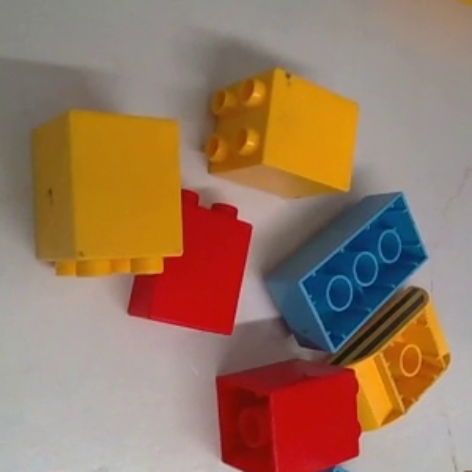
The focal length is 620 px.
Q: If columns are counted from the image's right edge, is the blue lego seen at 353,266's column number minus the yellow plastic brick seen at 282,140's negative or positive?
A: Negative
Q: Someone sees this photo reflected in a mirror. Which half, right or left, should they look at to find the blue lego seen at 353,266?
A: Left
